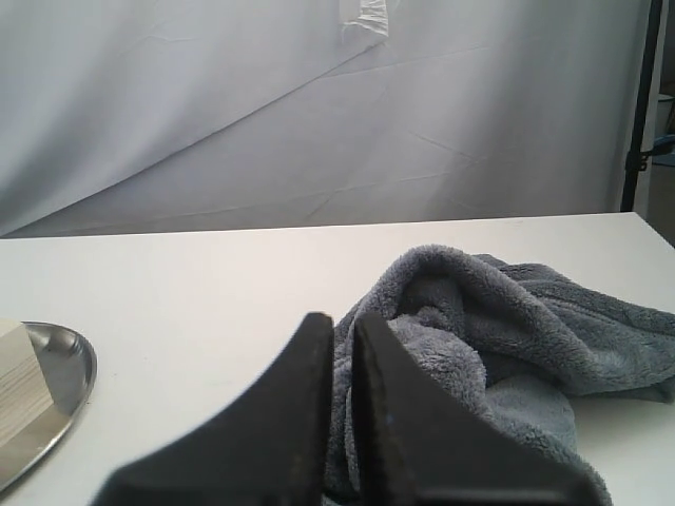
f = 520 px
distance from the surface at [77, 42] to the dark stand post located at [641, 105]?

1152 mm

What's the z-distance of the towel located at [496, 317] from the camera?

363 mm

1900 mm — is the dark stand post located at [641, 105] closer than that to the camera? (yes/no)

yes

